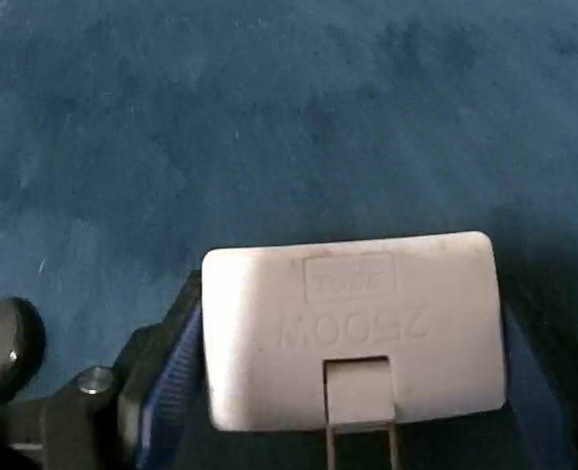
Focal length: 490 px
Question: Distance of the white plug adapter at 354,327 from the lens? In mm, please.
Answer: 100 mm

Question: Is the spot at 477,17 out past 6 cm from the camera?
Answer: Yes

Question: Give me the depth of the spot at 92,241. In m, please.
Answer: 0.164 m

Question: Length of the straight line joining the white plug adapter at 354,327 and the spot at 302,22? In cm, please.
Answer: 11.7 cm

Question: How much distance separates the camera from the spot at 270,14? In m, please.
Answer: 0.171 m

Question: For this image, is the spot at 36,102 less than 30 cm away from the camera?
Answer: Yes

